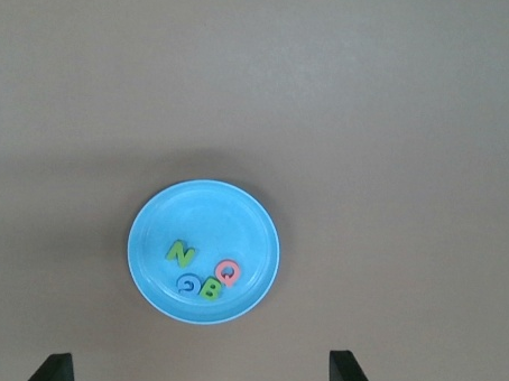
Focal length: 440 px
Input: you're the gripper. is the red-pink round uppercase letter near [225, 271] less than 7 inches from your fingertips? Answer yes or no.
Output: no
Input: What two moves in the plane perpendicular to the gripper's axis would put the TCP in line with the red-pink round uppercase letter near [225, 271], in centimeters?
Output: right: 0.9, down: 8.5
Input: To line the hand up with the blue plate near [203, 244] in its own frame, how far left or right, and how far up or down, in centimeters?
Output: left: 2.1, down: 4.8
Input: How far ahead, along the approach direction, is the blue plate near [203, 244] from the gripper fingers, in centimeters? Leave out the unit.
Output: 41.9
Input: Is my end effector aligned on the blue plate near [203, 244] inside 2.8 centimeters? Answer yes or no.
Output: no
